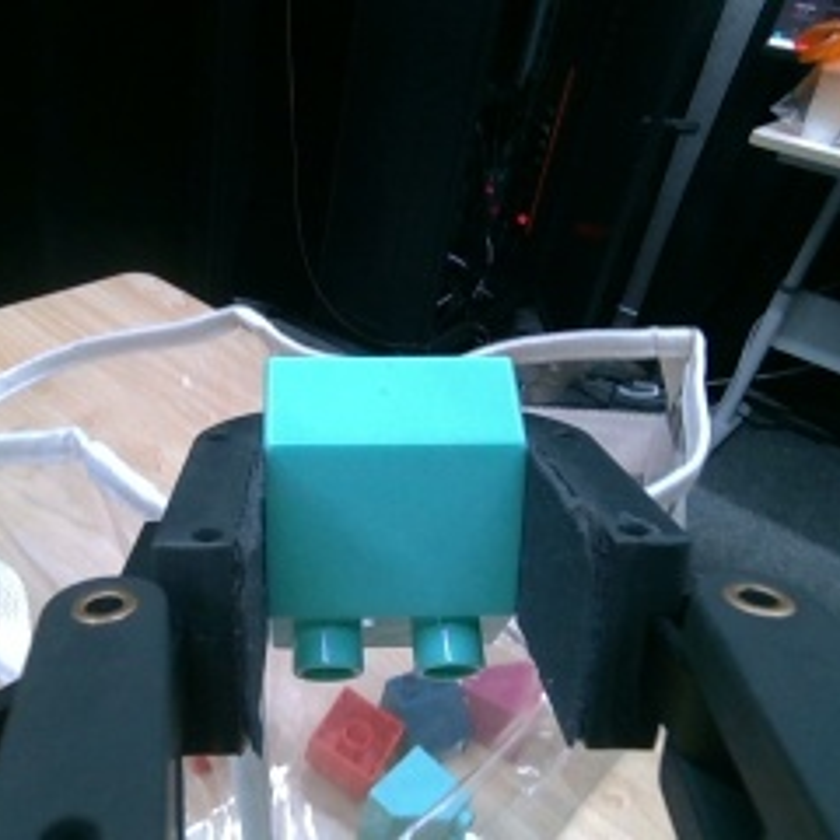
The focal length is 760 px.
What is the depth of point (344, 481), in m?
0.09
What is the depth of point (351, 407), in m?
0.10
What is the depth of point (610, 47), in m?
1.72
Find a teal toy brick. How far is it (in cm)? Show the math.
Position in the image: (390, 484)
Edges: (395, 358), (395, 617)
Apparent span = 617 - 358 = 259 px
Real span ≈ 3.4 cm
Distance from the camera = focal length · real span / apparent span = 760 · 3.4 / 259 = 10.0 cm
